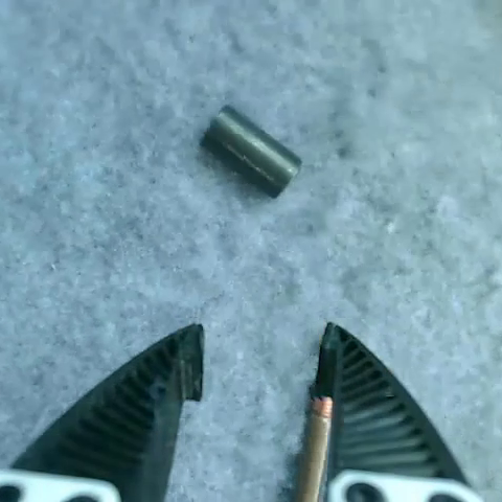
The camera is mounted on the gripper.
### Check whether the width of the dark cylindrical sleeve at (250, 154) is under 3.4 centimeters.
yes

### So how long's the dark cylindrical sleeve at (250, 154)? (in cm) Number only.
3.5

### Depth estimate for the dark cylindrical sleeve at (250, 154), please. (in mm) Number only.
166

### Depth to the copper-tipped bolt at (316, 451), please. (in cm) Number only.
17.5

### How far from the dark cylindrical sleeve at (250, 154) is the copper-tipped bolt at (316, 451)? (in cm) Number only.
11.1

